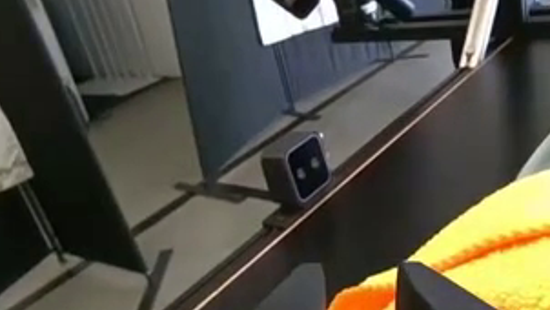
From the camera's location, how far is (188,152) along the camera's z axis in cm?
305.7

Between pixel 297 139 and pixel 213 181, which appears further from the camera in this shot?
pixel 213 181

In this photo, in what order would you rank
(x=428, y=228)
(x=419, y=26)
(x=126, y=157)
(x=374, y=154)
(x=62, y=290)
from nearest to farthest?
(x=428, y=228) < (x=374, y=154) < (x=419, y=26) < (x=62, y=290) < (x=126, y=157)

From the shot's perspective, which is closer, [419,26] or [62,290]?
[419,26]

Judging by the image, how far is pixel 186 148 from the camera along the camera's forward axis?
10.234 feet

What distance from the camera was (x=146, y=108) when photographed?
12.985ft

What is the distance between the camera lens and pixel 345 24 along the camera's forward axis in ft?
3.00

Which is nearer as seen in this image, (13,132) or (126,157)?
(13,132)

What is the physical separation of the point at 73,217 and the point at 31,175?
7.59 inches

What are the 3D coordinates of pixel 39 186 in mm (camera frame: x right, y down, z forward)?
(-780, 110, 2033)

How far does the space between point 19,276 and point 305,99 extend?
5.786ft

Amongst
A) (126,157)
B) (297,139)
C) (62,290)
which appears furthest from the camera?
(126,157)

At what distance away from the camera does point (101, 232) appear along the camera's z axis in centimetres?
199.8

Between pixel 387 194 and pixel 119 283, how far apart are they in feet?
5.95

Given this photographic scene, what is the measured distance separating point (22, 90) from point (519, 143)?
165.1cm

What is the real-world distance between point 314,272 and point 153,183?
2778 millimetres

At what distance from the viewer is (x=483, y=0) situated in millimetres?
708

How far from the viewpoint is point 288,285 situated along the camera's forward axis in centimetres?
9.4

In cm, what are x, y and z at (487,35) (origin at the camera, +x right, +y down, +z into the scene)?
(25.3, -14.2, 70.1)

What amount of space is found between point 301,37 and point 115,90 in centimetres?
139.6

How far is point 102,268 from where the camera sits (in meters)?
2.21

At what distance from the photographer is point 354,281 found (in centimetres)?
36.6

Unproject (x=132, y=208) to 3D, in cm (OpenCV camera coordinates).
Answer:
(-61.4, 23.7, 262.1)
